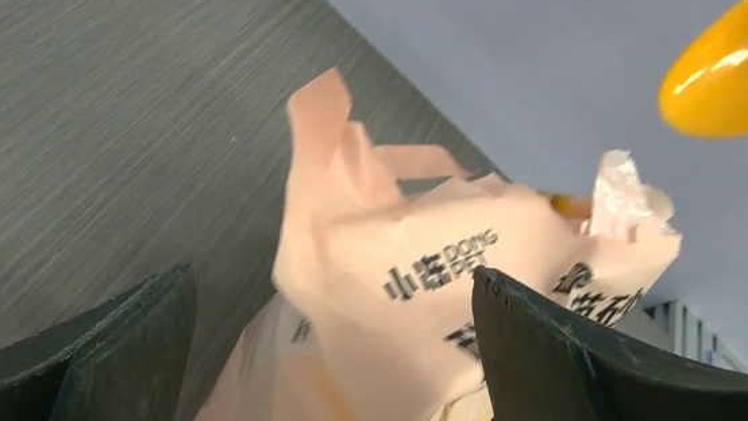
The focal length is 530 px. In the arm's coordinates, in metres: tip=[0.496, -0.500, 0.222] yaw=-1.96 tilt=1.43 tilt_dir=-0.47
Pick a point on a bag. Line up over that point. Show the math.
Bag: at (288, 416)
Spot straight below the gripper: (300, 298)
Gap right in the picture ≈ 0.025 m, ignoring height (the point only appears left of the landing spot because of the viewpoint)
Gap up in the picture ≈ -0.026 m
Picture right, in the arm's axes = (cos(yaw), sin(yaw)) = (cos(-1.96), sin(-1.96)) = (-0.379, -0.925)
Picture up, in the arm's axes = (-sin(yaw), cos(yaw)) = (0.925, -0.379)
Move = gap right * picture right + gap up * picture up = 0.025 * (-0.379, -0.925) + (-0.026) * (0.925, -0.379) = (-0.034, -0.013) m
Target = tip + move = (0.496, -0.500) + (-0.034, -0.013) = (0.462, -0.513) m
Distance to move = sqrt((-0.034)^2 + (-0.013)^2) = 0.036 m
Already lined up (within 0.02 m)? 0.036 >= 0.02, so no
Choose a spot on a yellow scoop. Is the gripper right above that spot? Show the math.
Yellow scoop: at (717, 93)
Spot straight below the gripper: (300, 298)
Gap right in the picture ≈ 0.182 m
Gap up in the picture ≈ 0.115 m
Picture right, in the arm's axes = (cos(yaw), sin(yaw)) = (cos(-1.96), sin(-1.96)) = (-0.379, -0.925)
Picture up, in the arm's axes = (-sin(yaw), cos(yaw)) = (0.925, -0.379)
Move = gap right * picture right + gap up * picture up = 0.182 * (-0.379, -0.925) + 0.115 * (0.925, -0.379) = (0.037, -0.212) m
Target = tip + move = (0.496, -0.500) + (0.037, -0.212) = (0.533, -0.712) m
Distance to move = sqrt(0.037^2 + (-0.212)^2) = 0.215 m
Lined up (within 0.02 m)? 0.215 >= 0.02, so no
